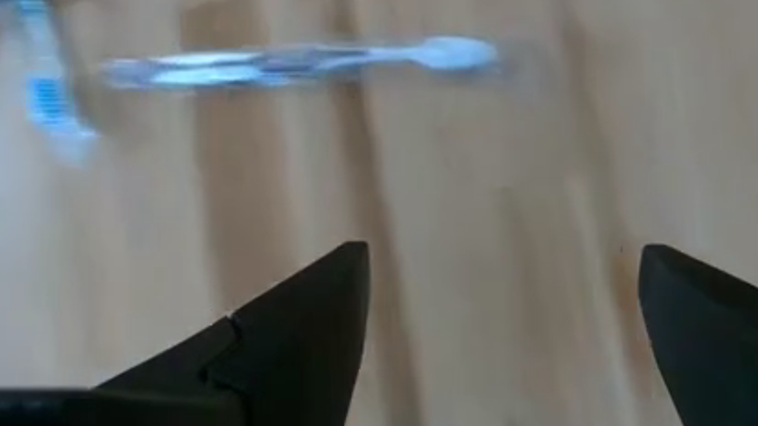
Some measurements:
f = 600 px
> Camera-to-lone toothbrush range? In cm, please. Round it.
28 cm
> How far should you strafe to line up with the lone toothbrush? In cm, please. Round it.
8 cm to the left
